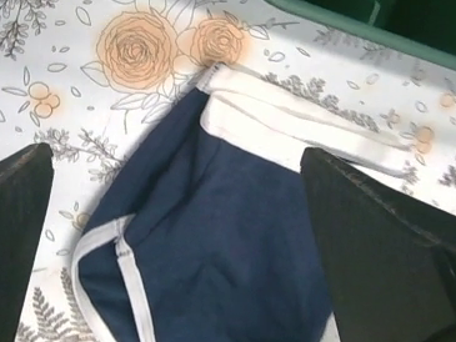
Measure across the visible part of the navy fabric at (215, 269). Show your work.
True size ~ 12.2 cm
Edge pixels: (156, 339), (298, 174)
Size in pixels = sqrt((298 - 156)**2 + (339 - 174)**2) = 218 px
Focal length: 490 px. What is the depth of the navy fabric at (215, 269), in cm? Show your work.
Depth = focal length * true size / size in pixels = 490 * 12.2 / 218 = 27.4 cm
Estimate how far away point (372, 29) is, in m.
0.172
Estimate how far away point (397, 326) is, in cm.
8.6
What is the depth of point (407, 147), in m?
0.288
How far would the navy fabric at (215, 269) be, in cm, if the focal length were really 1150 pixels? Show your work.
Depth = focal length * true size / size in pixels = 1150 * 12.2 / 218 = 64.4 cm
